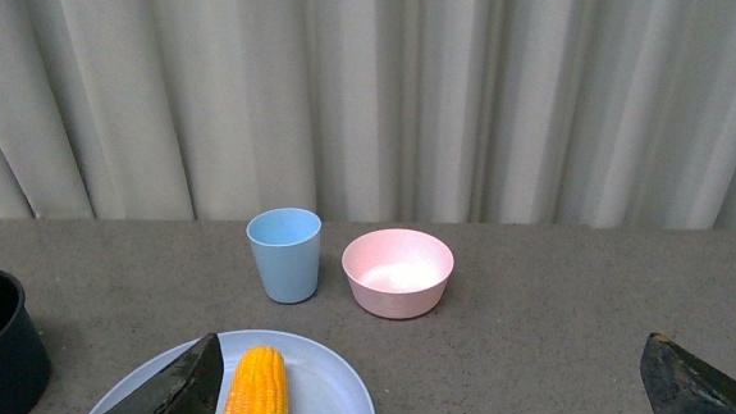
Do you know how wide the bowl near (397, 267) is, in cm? 11.2 cm
